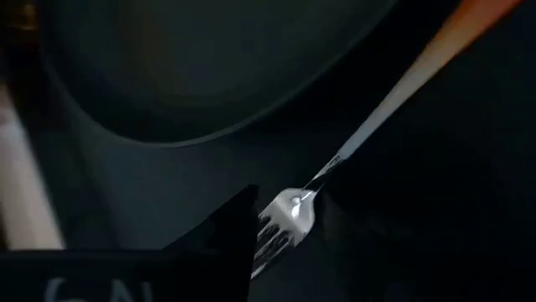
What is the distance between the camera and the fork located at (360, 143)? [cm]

10.4

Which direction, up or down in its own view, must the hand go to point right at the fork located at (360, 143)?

up

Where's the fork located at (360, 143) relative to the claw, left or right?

right

